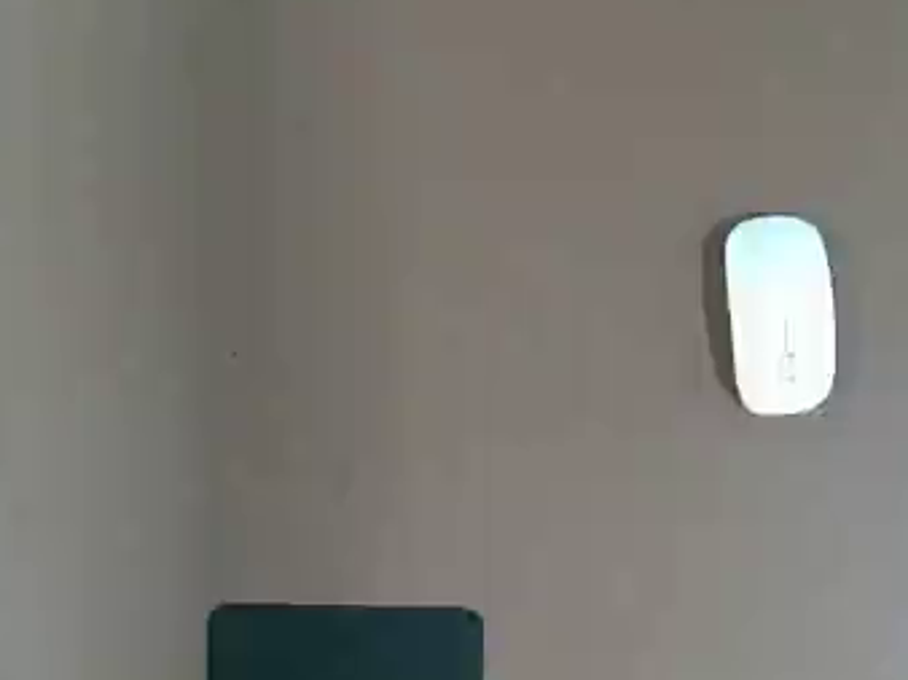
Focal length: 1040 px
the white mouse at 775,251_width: 60 mm.
